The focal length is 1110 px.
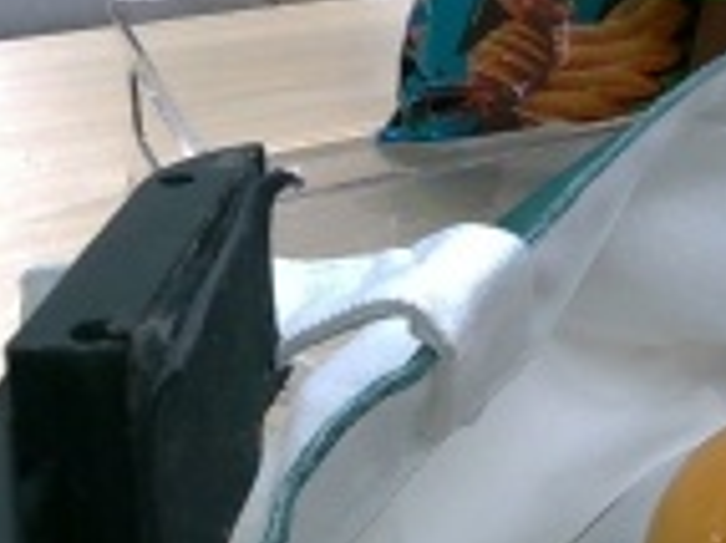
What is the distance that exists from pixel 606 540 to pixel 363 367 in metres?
0.156

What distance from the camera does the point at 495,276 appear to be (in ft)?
0.534

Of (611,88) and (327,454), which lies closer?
(327,454)

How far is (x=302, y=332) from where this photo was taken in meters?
0.155

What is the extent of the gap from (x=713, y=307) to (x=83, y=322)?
24.3cm

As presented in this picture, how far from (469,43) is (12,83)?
22.2 cm

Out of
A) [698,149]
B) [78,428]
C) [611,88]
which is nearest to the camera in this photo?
[78,428]

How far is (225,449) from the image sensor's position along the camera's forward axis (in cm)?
9.0

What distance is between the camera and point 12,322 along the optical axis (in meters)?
0.374

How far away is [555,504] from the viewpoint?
0.977 feet

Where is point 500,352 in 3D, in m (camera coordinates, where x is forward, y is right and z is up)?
(0.170, 0.021, -0.012)

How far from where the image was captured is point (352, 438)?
0.155 m

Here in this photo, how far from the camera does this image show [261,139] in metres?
0.477

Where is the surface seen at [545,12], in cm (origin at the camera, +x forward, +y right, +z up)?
(38.7, 6.6, 9.3)

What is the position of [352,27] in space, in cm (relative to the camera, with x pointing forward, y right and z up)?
(58.1, -0.4, 13.0)

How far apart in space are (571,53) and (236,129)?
157 mm

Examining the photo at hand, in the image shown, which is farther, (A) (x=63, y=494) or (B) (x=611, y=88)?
(B) (x=611, y=88)

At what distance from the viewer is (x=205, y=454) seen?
8.5cm

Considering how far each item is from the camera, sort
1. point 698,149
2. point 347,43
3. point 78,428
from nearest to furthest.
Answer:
1. point 78,428
2. point 698,149
3. point 347,43

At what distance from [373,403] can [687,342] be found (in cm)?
18.0

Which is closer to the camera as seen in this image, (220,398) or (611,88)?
(220,398)

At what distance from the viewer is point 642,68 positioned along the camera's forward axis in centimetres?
40.3
